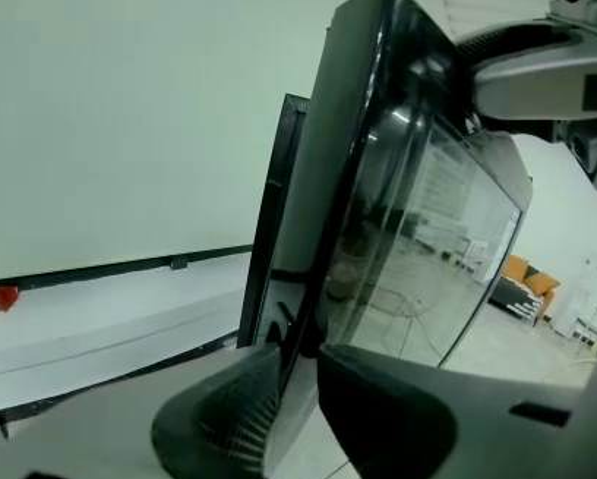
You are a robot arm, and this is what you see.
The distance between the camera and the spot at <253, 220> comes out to 1147 millimeters.
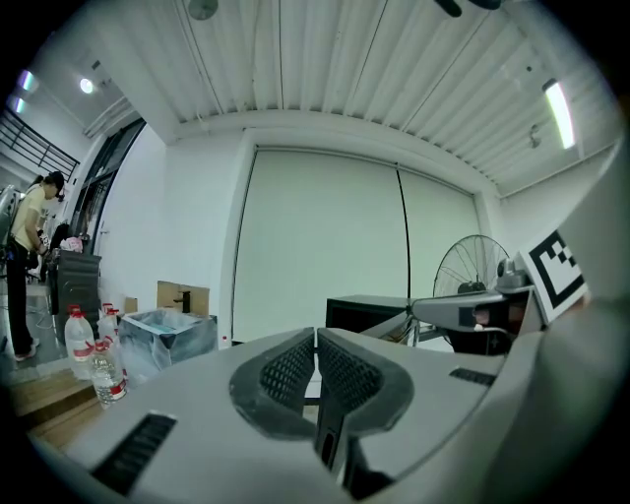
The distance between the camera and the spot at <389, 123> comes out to 1329 millimeters.
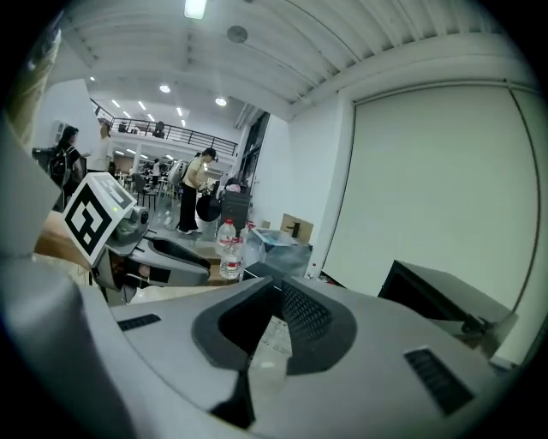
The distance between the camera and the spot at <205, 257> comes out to 1580 millimeters.
